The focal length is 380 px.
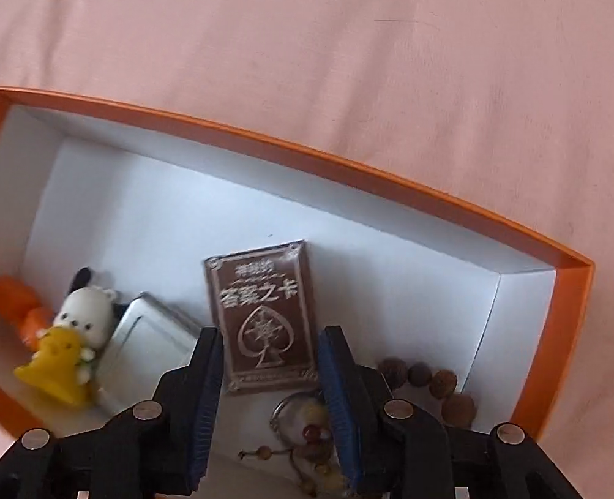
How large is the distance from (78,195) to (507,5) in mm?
261

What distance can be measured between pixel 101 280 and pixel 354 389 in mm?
121

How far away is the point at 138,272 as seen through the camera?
0.487 ft

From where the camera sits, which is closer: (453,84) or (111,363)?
(111,363)

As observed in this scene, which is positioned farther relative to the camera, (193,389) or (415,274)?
(415,274)

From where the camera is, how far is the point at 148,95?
5.69 inches

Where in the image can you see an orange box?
(269, 143)

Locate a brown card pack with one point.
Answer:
(265,318)

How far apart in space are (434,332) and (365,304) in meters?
0.032

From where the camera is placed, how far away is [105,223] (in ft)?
0.493

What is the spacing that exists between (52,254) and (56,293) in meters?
0.019

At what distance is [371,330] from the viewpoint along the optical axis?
14.8cm

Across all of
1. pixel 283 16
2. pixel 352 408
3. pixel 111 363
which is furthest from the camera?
pixel 283 16

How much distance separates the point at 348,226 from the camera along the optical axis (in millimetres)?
152

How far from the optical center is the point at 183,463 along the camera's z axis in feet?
0.201

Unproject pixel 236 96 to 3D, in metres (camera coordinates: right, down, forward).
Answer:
(-0.029, -0.065, 0.148)

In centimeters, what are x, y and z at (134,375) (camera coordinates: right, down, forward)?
(-6.6, 5.0, 13.2)

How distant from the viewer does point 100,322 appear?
13.4 cm

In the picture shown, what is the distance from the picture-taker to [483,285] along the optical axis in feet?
0.497
